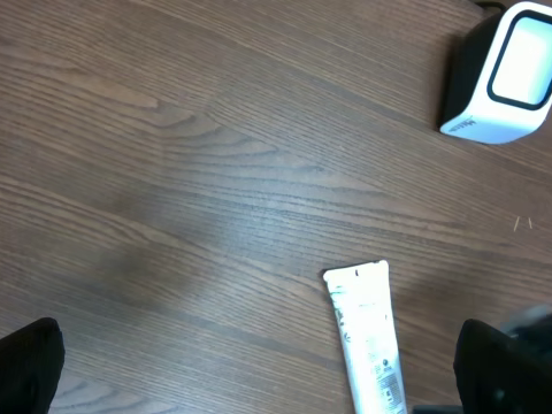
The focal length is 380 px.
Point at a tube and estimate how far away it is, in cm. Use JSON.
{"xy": [358, 283], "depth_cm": 40.7}
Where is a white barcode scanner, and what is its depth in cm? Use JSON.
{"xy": [513, 56], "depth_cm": 36.0}
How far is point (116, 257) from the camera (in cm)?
36.8
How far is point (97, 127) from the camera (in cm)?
36.7
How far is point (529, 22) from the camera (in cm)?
35.1
